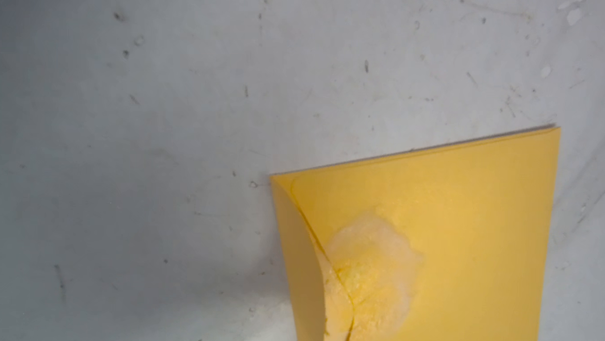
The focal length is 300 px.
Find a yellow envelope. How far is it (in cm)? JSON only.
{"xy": [414, 236], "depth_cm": 11.6}
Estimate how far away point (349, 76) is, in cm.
9.6
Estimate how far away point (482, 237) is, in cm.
12.3
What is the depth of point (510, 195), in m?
0.12
